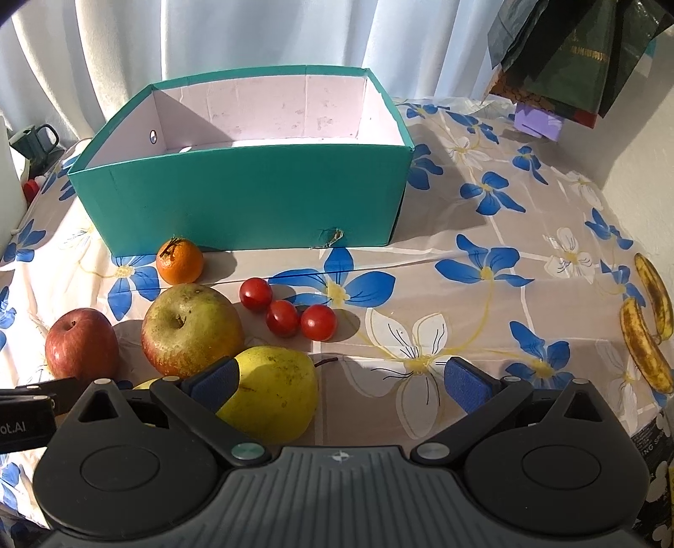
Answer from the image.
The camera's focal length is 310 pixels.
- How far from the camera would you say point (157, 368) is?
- ~0.166 m.
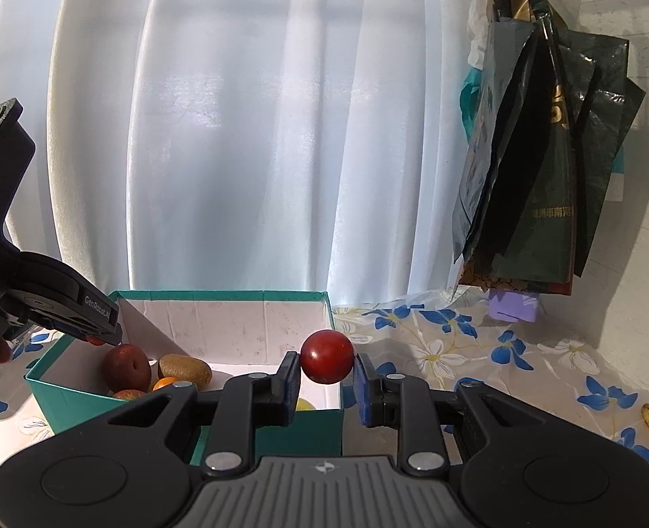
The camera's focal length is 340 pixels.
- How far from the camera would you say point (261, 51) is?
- ~0.442 m.
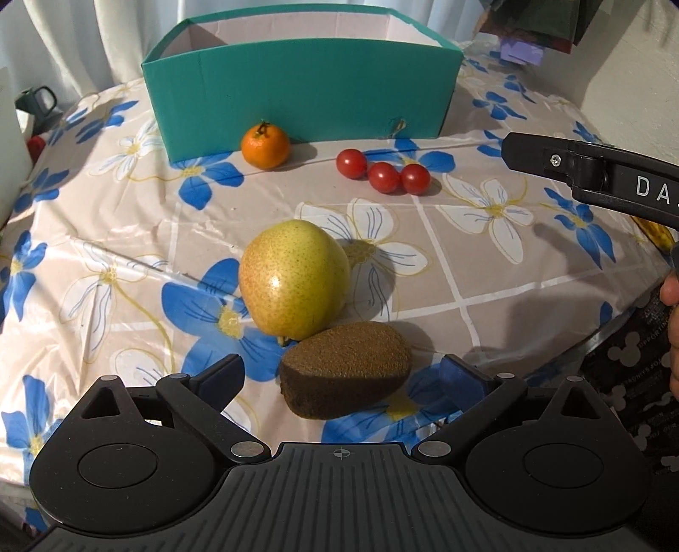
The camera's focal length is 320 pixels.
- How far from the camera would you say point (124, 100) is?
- ~0.343 m.
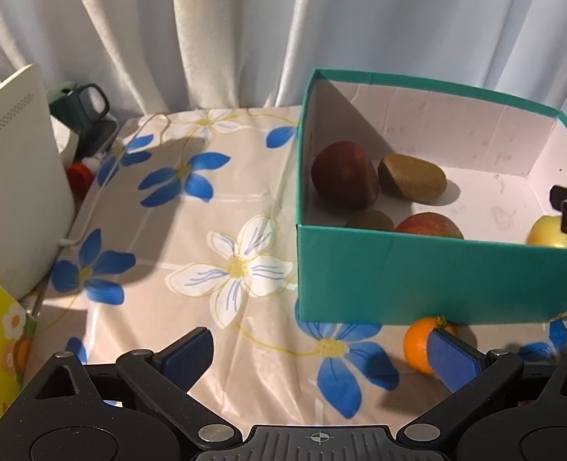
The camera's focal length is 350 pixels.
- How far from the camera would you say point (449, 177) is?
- ~0.359 m.
